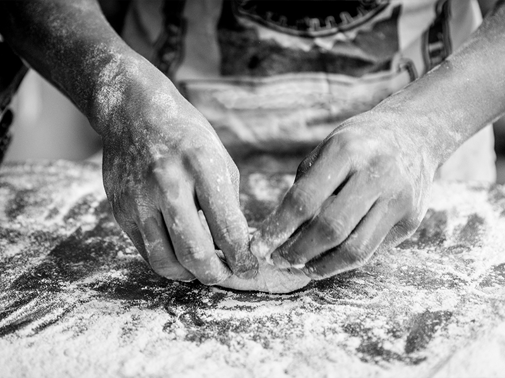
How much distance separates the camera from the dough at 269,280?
It's 52.6cm away.
